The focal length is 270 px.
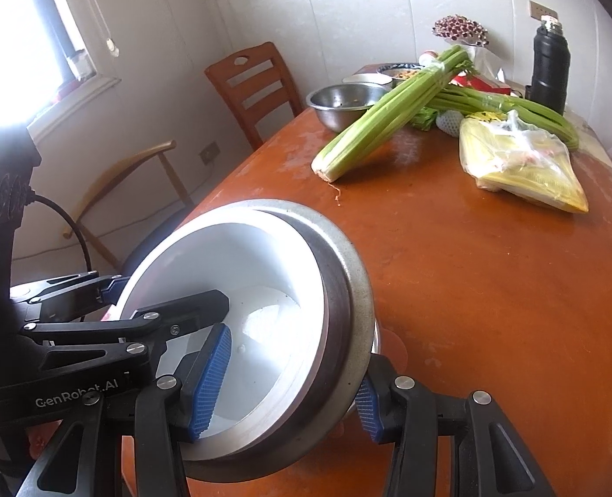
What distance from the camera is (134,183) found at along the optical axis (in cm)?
84.1

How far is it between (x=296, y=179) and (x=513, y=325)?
1.103 ft

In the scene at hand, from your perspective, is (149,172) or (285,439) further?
(149,172)

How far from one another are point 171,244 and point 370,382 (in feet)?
0.366

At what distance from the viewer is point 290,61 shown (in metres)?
1.022

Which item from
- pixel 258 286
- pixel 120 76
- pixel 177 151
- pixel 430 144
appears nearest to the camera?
pixel 258 286

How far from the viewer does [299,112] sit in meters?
1.185

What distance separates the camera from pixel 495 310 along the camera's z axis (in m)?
0.207

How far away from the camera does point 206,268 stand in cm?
13.7

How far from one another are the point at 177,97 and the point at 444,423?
1.233m

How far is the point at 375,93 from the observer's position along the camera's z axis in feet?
1.469

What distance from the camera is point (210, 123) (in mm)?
1106

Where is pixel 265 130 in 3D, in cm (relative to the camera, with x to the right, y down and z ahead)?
(-18.5, -56.1, 118.6)

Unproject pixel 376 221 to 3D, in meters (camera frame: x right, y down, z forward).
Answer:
(0.082, -0.031, 0.306)

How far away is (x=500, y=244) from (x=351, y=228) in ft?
0.593

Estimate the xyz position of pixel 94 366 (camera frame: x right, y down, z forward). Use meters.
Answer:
(-0.066, 0.037, 0.059)

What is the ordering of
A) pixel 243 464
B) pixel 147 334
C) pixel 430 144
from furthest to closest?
pixel 430 144, pixel 147 334, pixel 243 464

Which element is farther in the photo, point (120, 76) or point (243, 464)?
point (120, 76)

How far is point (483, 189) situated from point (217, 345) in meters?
0.372

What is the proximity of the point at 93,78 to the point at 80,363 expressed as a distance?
1.033 metres

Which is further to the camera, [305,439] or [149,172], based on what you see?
[149,172]

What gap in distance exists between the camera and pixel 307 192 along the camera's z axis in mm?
366

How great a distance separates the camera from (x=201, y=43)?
898 mm
